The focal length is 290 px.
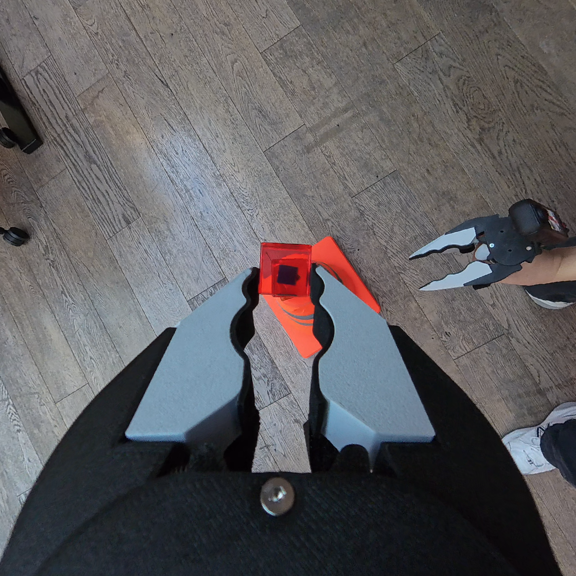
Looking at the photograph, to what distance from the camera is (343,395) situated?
0.07 m

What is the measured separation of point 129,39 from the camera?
109.4 cm

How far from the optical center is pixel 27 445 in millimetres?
1091

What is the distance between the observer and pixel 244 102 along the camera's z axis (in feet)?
3.35

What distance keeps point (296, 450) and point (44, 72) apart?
1.71 metres

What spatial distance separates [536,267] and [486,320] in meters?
0.52

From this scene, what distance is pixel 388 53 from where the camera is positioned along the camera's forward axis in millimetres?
959

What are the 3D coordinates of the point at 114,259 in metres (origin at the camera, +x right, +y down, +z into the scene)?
(-0.649, -0.102, 1.068)

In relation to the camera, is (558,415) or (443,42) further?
(443,42)

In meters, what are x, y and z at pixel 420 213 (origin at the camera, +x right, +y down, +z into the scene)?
(0.415, -0.232, 0.922)

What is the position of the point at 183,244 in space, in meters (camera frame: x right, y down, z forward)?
(-0.376, -0.151, 1.031)

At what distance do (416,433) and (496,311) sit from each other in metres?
1.01

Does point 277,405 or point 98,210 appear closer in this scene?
point 277,405

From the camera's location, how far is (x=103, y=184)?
3.566 feet

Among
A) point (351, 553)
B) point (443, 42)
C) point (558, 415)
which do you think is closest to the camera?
point (351, 553)

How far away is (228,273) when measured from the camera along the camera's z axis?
3.294 ft

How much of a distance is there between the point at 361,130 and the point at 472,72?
36.7cm

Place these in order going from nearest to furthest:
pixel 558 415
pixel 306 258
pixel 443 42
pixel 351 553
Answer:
1. pixel 351 553
2. pixel 306 258
3. pixel 558 415
4. pixel 443 42

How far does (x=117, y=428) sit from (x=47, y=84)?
1.63 m

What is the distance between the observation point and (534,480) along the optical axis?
2.756 ft

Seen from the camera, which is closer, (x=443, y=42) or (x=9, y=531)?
(x=443, y=42)

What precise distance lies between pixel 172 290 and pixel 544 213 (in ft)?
3.27

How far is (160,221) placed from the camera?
1.05 m
